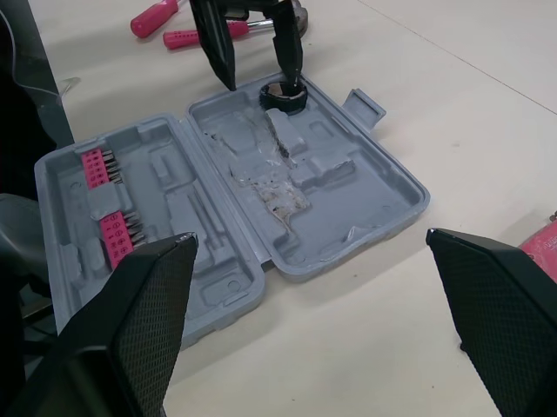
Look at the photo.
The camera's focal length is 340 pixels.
**Question:** Which of pixel (191, 356) and pixel (397, 129) is the camera farther from?
**Answer:** pixel (397, 129)

**Question:** please estimate depth for pixel (257, 163)
Use cm.
**Answer:** ~28cm

**Question:** What is the Euclidean distance between pixel (465, 268) and pixel (257, 163) (cm)?
**Answer:** ~22cm

